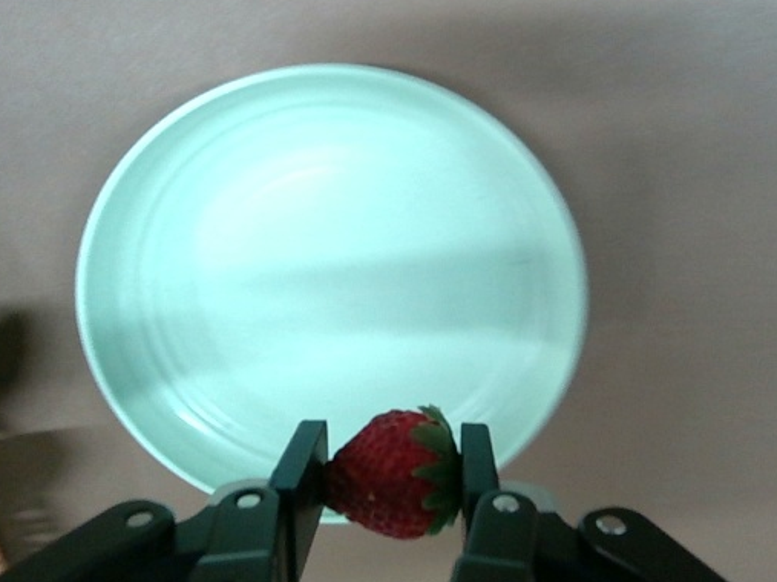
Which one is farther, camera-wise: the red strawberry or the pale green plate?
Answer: the pale green plate
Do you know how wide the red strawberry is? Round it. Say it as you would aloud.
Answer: three centimetres
